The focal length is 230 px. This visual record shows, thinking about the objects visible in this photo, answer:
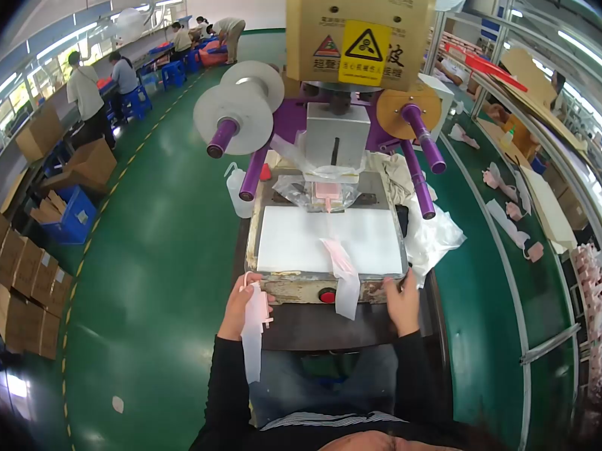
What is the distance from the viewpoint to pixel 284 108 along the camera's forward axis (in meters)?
0.508

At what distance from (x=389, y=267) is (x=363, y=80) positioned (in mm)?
415

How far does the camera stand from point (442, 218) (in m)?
0.610

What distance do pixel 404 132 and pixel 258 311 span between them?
506 mm

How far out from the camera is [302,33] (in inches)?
7.53

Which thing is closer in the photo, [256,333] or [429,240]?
[256,333]

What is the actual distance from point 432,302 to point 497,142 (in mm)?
1141

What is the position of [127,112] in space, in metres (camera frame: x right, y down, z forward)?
(-2.673, -1.705, 2.476)

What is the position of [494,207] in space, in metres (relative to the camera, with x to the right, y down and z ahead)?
(0.725, -0.067, 0.644)

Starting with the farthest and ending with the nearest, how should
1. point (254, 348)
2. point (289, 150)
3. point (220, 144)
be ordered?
point (289, 150) > point (254, 348) > point (220, 144)

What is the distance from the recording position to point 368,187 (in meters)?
0.657

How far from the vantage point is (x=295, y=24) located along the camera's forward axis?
184 mm

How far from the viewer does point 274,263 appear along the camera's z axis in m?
0.527

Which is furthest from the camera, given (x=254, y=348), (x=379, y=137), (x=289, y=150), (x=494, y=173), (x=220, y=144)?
(x=494, y=173)

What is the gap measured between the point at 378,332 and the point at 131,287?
2085 millimetres

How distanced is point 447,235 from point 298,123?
0.515 metres

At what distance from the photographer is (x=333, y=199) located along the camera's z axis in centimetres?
59.2

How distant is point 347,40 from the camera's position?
0.636 feet

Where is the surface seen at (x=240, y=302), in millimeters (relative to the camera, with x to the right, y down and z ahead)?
(-119, 152, 430)

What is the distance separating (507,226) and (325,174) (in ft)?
2.328

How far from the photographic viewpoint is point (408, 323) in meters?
0.430

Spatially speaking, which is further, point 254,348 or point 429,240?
point 429,240

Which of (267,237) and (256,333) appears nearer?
(256,333)
